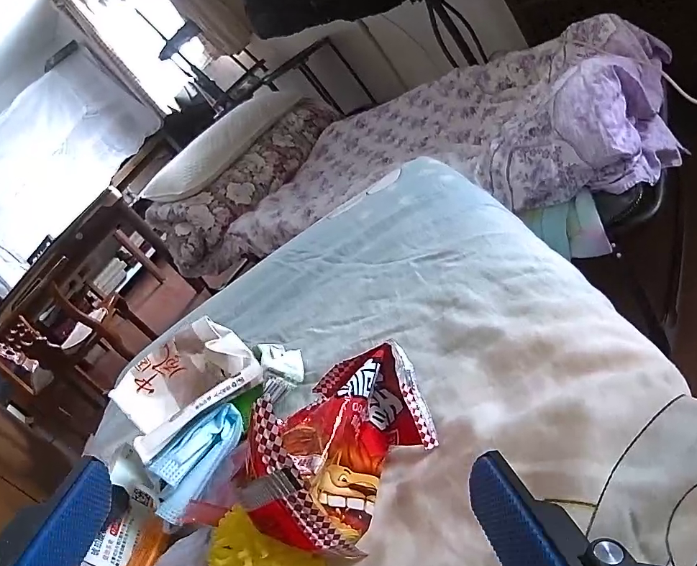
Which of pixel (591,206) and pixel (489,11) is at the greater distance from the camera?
Pixel (489,11) is farther.
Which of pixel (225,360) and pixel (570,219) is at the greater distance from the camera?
The more distant is pixel (570,219).
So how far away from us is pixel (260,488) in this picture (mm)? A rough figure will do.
Looks like 140mm.
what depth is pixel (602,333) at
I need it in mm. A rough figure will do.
182mm.
